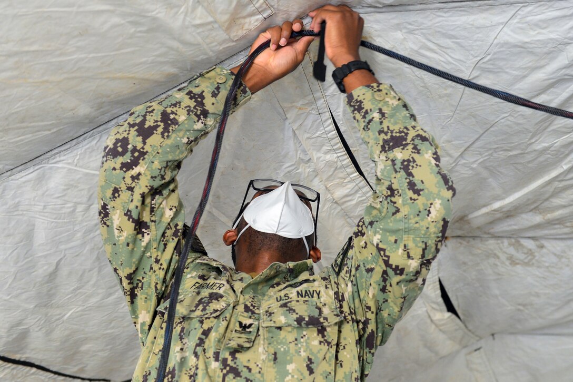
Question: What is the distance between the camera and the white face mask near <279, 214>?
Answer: Roughly 139.4 centimeters.

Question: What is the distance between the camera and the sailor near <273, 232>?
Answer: Roughly 139.9 centimeters.

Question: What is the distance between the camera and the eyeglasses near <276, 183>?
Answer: Roughly 160.2 centimeters.

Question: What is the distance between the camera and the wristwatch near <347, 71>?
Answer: Roughly 130.0 centimeters.

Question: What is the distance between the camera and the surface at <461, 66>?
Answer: Roughly 135.3 centimeters.

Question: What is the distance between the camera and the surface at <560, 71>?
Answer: Roughly 131.8 centimeters.

